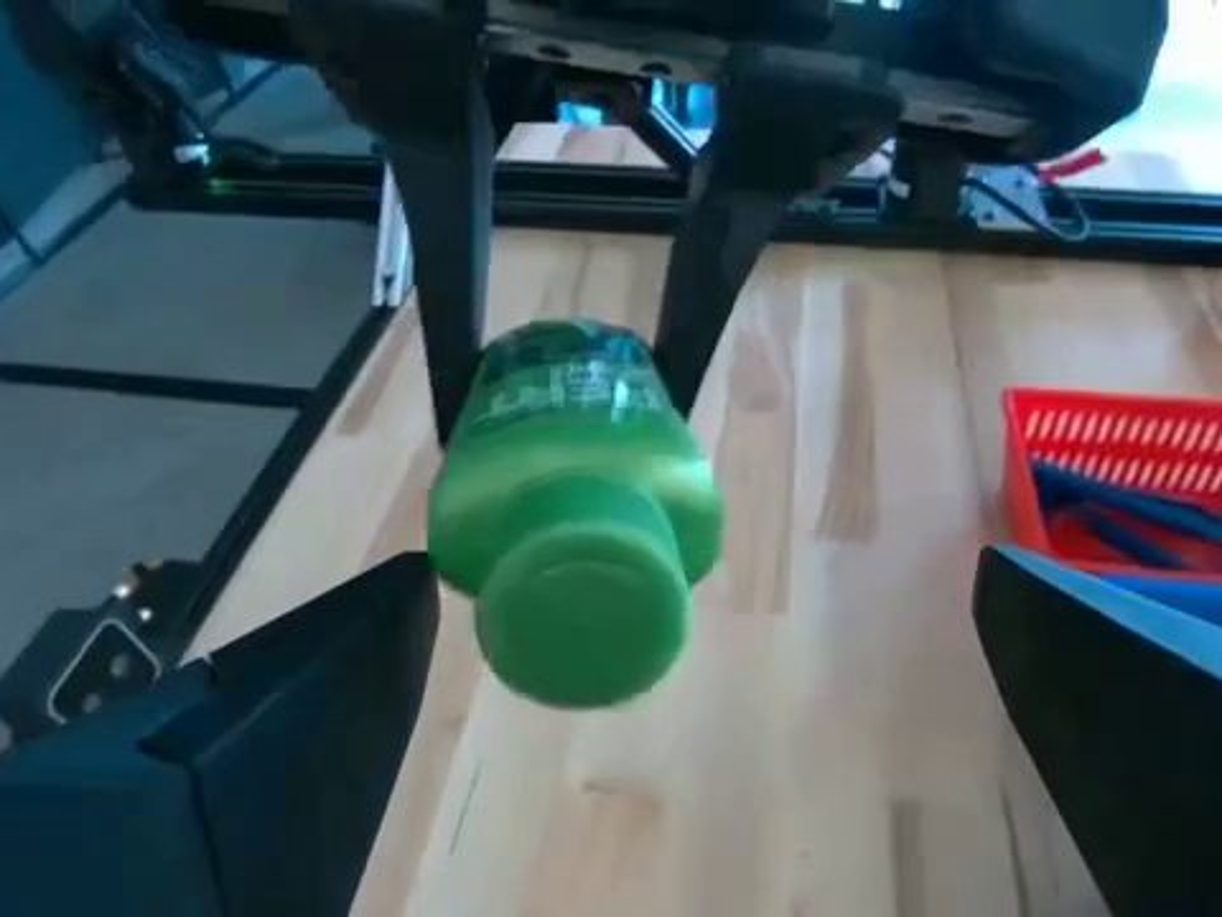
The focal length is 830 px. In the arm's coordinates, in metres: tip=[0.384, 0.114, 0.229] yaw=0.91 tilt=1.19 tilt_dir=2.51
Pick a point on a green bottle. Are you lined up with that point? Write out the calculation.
Green bottle: at (576, 518)
Spot straight below the gripper: (729, 598)
Offset right in the image ≈ -0.016 m
Offset up in the image ≈ -0.007 m (measured parallel to the ground, though from here the point appears above the landing spot)
Image right, in the arm's axes = (cos(yaw), sin(yaw)) = (cos(0.91), sin(0.91)) = (0.614, 0.790)
Image up, in the arm's axes = (-sin(yaw), cos(yaw)) = (-0.790, 0.614)
Move = offset right * image right + offset up * image up = -0.016 * (0.614, 0.790) + (-0.007) * (-0.790, 0.614) = (-0.004, -0.017) m
New position = tip + move = (0.384, 0.114) + (-0.004, -0.017) = (0.380, 0.097) m
Length of the move = sqrt((-0.004)^2 + (-0.017)^2) = 0.017 m
Lined up (within 0.02 m)? 0.017 < 0.02, so yes
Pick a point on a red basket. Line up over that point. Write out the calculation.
Red basket: at (1179, 447)
Spot straight below the gripper: (729, 598)
Offset right in the image ≈ 0.239 m
Offset up in the image ≈ 0.239 m
Image right, in the arm's axes = (cos(yaw), sin(yaw)) = (cos(0.91), sin(0.91)) = (0.614, 0.790)
Image up, in the arm's axes = (-sin(yaw), cos(yaw)) = (-0.790, 0.614)
Move = offset right * image right + offset up * image up = 0.239 * (0.614, 0.790) + 0.239 * (-0.790, 0.614) = (-0.042, 0.336) m
New position = tip + move = (0.384, 0.114) + (-0.042, 0.336) = (0.342, 0.450) m
Length of the move = sqrt((-0.042)^2 + 0.336^2) = 0.339 m
Lined up before the move (within 0.02 m)? 0.339 >= 0.02, so no
